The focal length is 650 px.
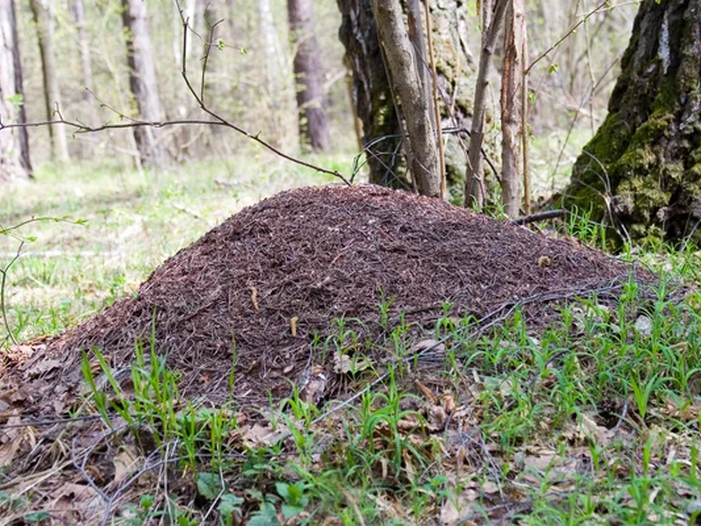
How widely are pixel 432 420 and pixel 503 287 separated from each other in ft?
2.56

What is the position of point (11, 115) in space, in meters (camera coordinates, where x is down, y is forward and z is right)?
(-1.96, 8.61, -4.49)

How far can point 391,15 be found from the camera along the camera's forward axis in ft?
10.5

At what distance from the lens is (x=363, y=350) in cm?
231

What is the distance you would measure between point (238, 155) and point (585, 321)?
983cm

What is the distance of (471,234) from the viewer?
2866 millimetres

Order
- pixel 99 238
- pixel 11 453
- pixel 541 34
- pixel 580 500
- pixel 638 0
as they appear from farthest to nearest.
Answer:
1. pixel 541 34
2. pixel 99 238
3. pixel 638 0
4. pixel 11 453
5. pixel 580 500

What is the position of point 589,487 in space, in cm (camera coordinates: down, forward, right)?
(60, 171, 64)

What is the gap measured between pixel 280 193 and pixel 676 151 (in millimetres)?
2182

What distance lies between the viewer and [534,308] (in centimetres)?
250

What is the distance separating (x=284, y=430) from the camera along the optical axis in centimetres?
202

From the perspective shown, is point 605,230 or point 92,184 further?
point 92,184

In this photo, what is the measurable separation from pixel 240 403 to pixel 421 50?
7.21ft

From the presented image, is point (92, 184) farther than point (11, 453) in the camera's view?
Yes

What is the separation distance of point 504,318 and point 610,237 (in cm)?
162

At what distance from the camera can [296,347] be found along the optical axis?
2343 mm

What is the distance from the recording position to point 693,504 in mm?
1650

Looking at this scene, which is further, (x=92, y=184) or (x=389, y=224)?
(x=92, y=184)

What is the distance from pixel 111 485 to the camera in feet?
6.36

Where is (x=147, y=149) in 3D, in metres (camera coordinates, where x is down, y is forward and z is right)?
(-1.79, 10.17, -3.18)

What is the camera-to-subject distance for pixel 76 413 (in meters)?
2.19

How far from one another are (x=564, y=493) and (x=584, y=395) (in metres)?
0.43

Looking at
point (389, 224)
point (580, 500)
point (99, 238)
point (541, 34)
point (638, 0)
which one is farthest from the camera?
point (541, 34)
